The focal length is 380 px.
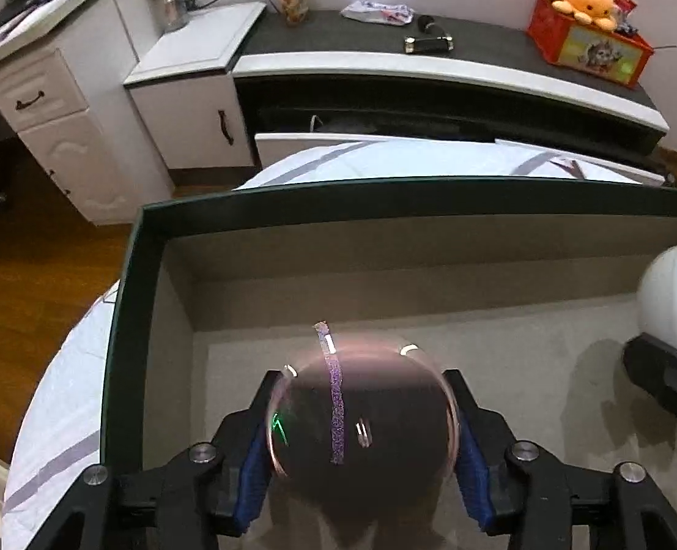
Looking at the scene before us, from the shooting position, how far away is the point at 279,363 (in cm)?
14.3

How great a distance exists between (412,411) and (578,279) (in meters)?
0.125

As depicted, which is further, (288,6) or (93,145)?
(288,6)

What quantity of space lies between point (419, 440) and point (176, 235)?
0.339 feet

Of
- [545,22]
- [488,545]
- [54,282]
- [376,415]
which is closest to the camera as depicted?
[376,415]

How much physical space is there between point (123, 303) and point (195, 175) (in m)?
1.110

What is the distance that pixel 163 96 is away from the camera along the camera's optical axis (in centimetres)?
80.9

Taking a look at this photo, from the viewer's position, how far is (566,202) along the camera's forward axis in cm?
12.6

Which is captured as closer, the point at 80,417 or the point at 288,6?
the point at 80,417

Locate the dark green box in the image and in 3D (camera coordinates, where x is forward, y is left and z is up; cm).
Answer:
[124,308], at (10.2, 6.6, -1.0)

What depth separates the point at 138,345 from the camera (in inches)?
4.19

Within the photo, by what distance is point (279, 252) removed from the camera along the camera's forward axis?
14.1 cm

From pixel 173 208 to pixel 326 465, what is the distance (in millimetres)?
92

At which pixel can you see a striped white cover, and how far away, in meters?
(55, 431), 0.129 meters

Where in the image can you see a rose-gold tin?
[362, 424]

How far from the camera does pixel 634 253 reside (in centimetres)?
15.1

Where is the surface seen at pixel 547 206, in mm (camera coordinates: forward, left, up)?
(128, -80, 27)

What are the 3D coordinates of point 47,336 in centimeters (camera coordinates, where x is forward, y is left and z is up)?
(90.3, 91.1, -18.2)

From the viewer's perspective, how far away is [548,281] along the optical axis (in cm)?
15.1

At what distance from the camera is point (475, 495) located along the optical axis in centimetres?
6.5
